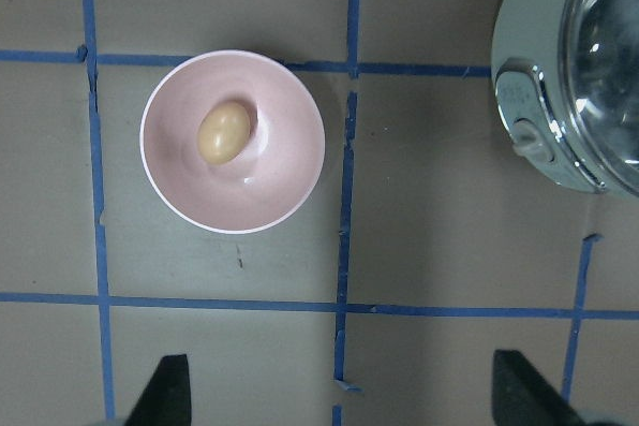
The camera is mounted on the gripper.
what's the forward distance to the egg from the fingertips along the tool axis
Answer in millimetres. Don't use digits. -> Two hundred eighty-two millimetres.
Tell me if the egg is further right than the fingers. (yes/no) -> No.
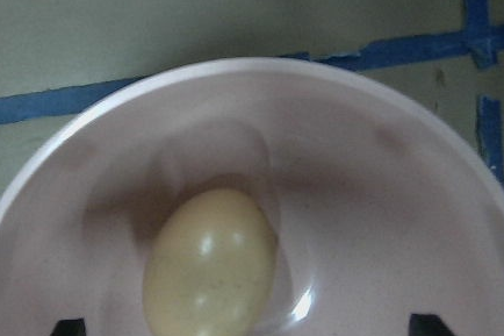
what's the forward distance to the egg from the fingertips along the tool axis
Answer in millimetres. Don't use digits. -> Seventeen millimetres.
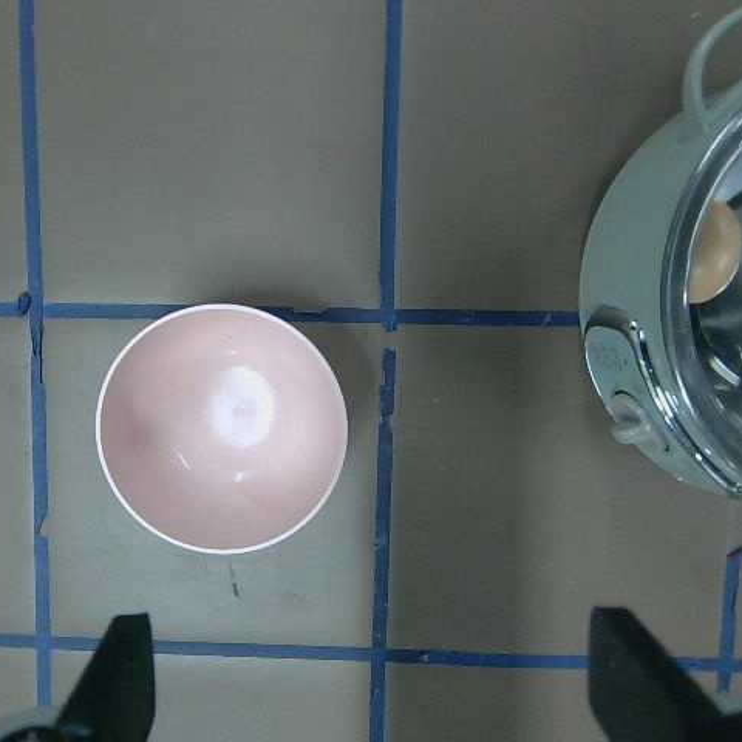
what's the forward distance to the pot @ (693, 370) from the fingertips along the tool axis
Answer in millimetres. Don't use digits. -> One hundred ninety-six millimetres.
